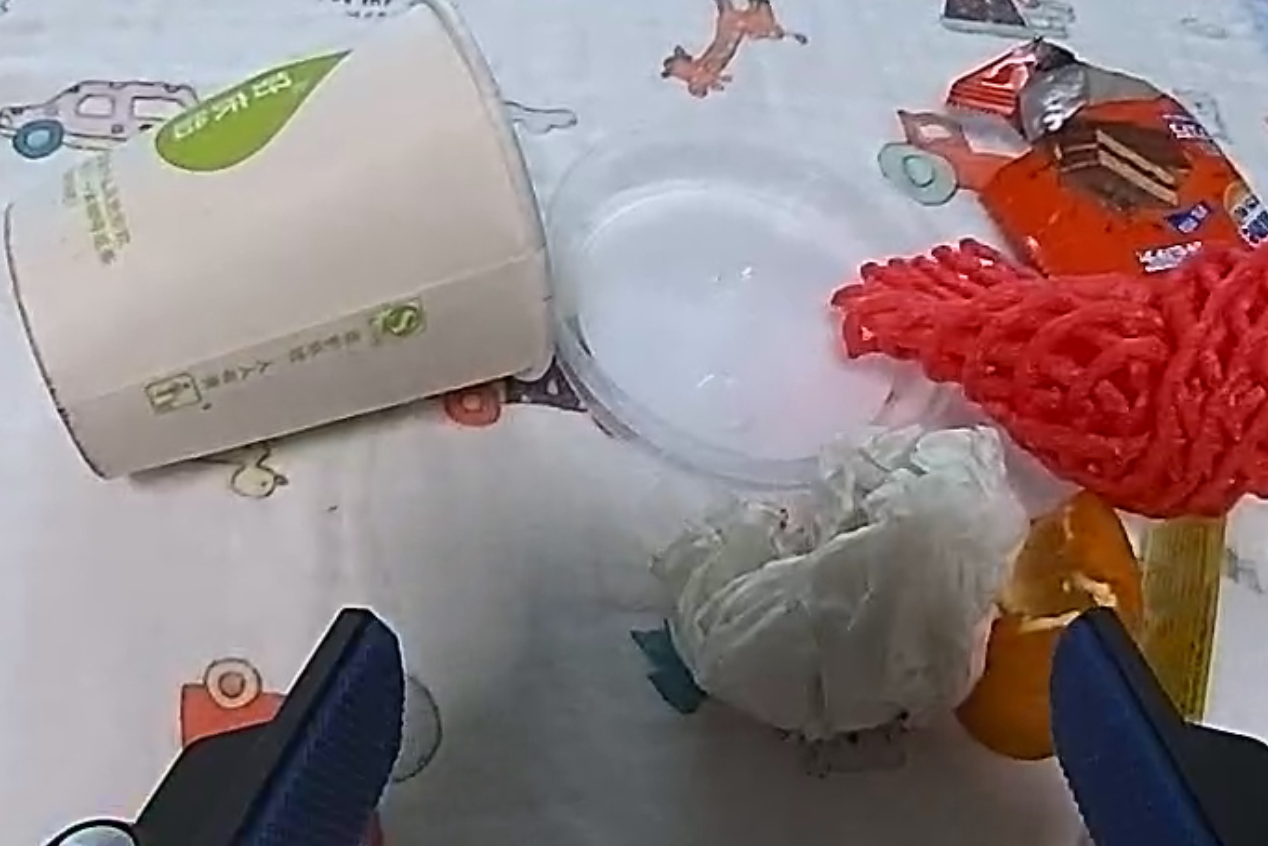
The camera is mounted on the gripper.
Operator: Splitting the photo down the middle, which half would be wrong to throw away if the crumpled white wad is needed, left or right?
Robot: right
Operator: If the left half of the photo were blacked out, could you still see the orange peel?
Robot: yes
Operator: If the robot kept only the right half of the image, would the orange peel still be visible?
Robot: yes
